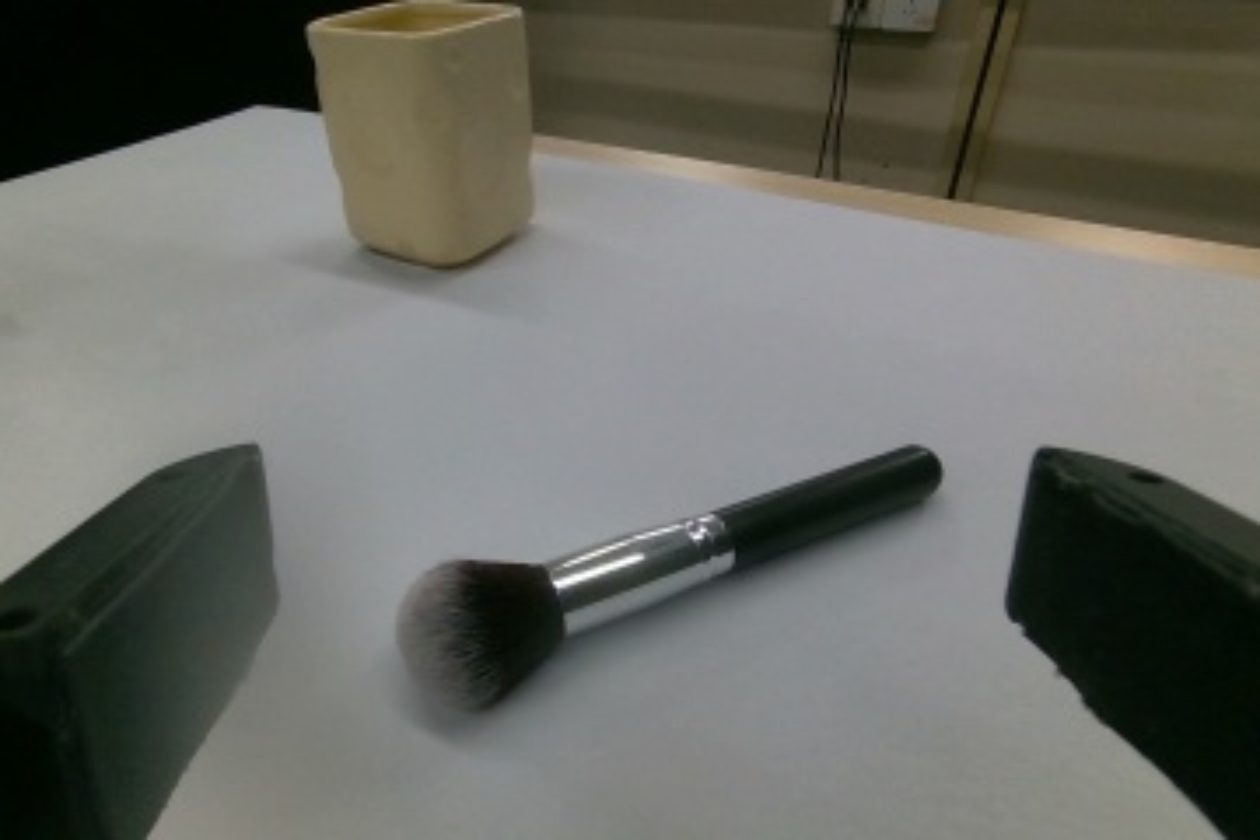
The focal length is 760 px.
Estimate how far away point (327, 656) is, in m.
0.195
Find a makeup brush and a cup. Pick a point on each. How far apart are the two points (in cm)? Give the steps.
Makeup brush: at (491, 614), depth ≈ 17.7 cm
Cup: at (425, 61), depth ≈ 31.5 cm
Difference across the image ≈ 19.9 cm
Depth difference = 31.5 - 17.7 = 13.8 cm
Distance = √(difference across the image² + depth difference²) = √(19.9² + 13.8²) = 24.2 cm
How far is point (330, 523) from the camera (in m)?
0.235
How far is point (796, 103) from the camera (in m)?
1.431
